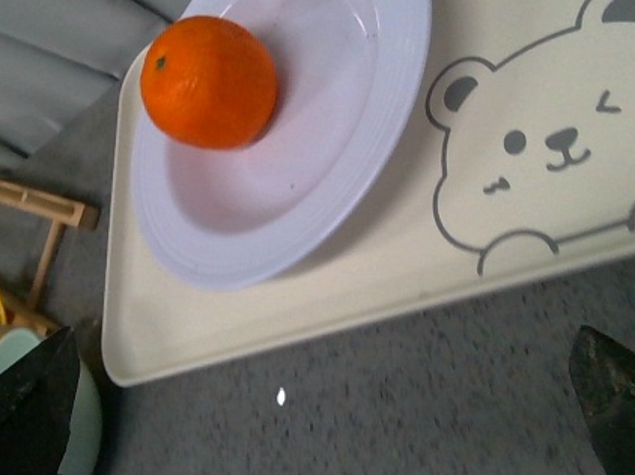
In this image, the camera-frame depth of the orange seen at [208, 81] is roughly 0.308 meters.
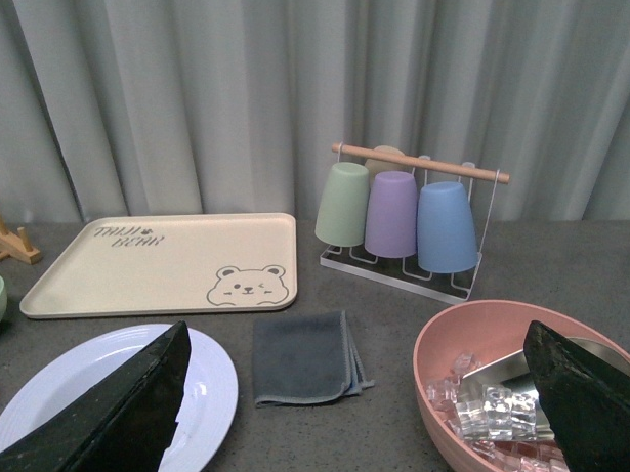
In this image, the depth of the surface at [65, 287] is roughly 0.608 meters.
